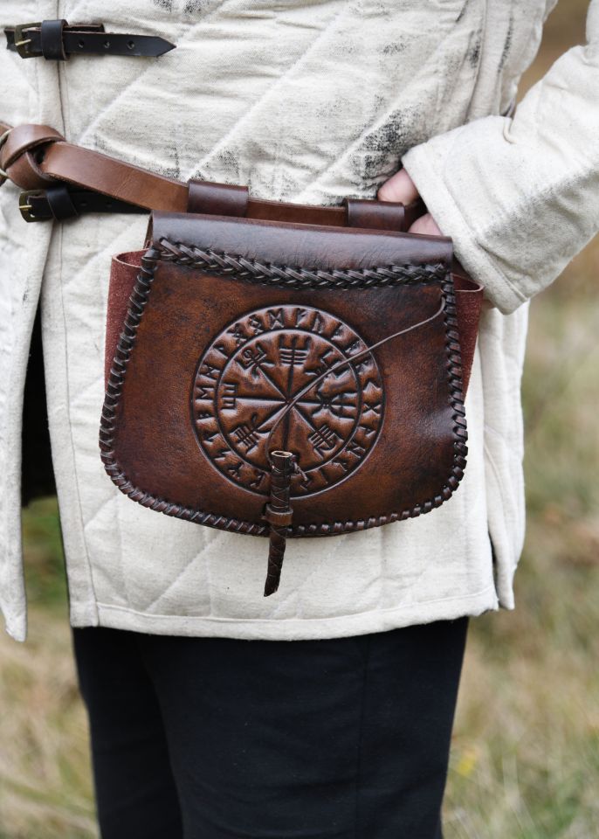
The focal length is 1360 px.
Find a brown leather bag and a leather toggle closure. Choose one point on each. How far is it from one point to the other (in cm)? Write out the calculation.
Brown leather bag: pixel (288, 369), depth ≈ 82.9 cm
Leather toggle closure: pixel (278, 514), depth ≈ 84.0 cm
Gap across the image ≈ 9.0 cm
Depth gap = 84.0 − 82.9 = 1.1 cm
Distance = √(gap across the image² + depth gap²) = √(9.0² + 1.1²) = 9.1 cm
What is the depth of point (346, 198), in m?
0.882
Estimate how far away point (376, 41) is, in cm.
85.6
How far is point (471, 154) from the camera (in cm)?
86.8
